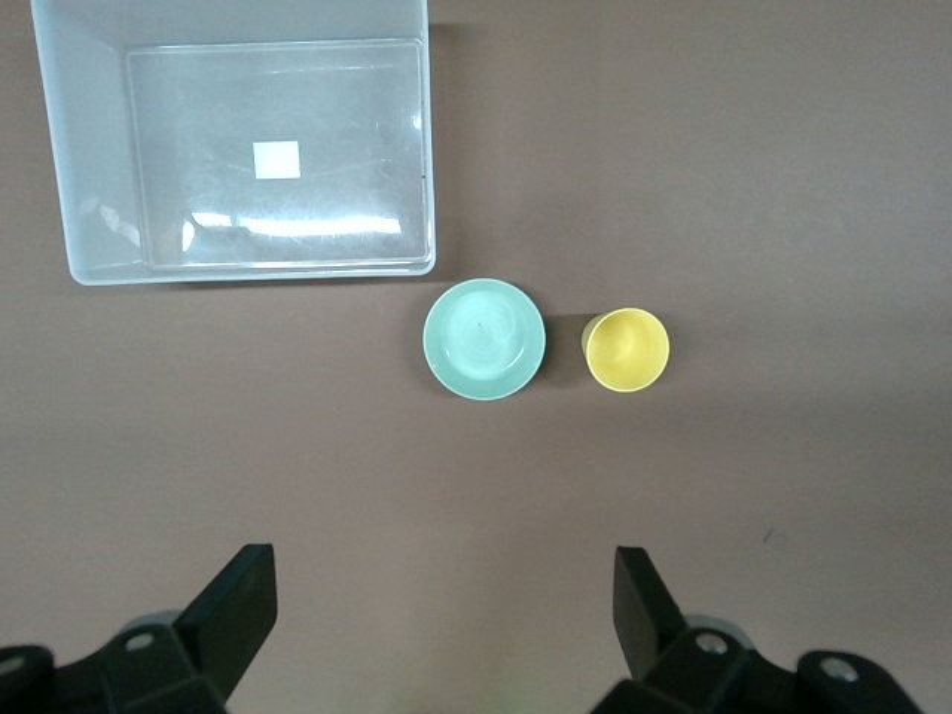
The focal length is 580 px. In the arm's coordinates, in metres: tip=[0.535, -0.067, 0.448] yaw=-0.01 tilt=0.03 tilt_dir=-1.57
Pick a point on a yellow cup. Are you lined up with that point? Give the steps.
Yellow cup: at (626, 345)
Where the gripper would land: (471, 371)
Error right in the picture ≈ 0.156 m
Error up in the picture ≈ 0.027 m
Picture right, in the arm's axes = (cos(yaw), sin(yaw)) = (cos(-0.01), sin(-0.01)) = (1.000, -0.010)
Picture up, in the arm's axes = (-sin(yaw), cos(yaw)) = (0.010, 1.000)
Move = error right × picture right + error up × picture up = 0.156 × (1.000, -0.010) + 0.027 × (0.010, 1.000) = (0.156, 0.025) m
Goal = tip + move = (0.535, -0.067) + (0.156, 0.025) = (0.691, -0.042) m
Length of the move = √(0.156² + 0.025²) = 0.158 m
Lined up (within 0.02 m)? 0.158 ≥ 0.02, so no
